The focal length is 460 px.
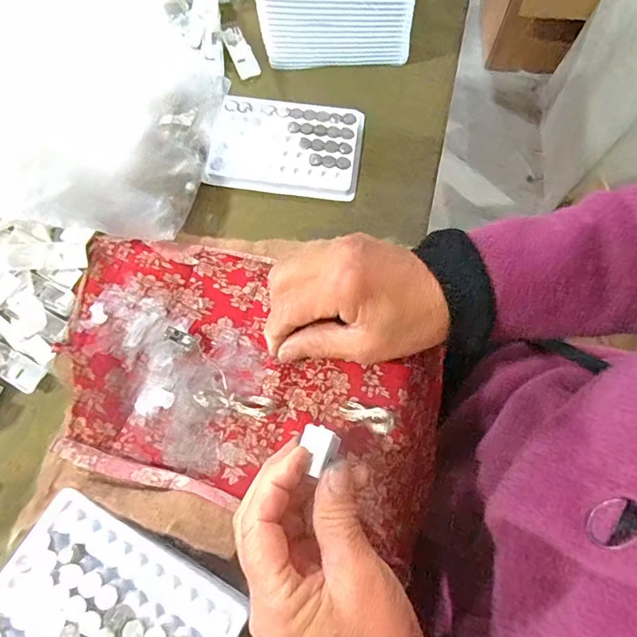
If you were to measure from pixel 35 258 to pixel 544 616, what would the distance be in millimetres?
400

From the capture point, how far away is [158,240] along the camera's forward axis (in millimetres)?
350

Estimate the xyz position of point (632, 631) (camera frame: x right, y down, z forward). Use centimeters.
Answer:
(13.7, 13.7, 19.9)

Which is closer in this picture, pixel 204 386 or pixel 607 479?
pixel 607 479

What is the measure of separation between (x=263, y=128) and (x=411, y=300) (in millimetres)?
228

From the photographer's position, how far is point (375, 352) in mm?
285

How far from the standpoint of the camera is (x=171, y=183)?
36.1 cm

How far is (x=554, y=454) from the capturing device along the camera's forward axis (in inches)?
11.02

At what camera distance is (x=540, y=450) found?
29.0 centimetres

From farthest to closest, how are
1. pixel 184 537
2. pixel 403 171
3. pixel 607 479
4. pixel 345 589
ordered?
pixel 403 171 → pixel 184 537 → pixel 607 479 → pixel 345 589

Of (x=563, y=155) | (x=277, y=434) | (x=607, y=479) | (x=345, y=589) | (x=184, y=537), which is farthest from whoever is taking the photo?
(x=563, y=155)

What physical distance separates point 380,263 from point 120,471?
20.9cm

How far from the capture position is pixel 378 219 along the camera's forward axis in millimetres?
377

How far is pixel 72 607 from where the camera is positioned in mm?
250

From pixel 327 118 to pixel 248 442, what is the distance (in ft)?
0.923

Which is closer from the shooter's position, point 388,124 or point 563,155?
point 388,124

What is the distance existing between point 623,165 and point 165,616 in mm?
1183

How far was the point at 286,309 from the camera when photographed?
28.8 centimetres

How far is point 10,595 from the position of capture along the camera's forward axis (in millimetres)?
254

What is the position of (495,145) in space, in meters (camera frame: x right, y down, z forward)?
(0.513, -0.504, 1.331)

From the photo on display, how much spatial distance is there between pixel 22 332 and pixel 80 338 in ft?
0.137

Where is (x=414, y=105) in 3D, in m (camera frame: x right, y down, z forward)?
(0.089, -0.197, 0.425)
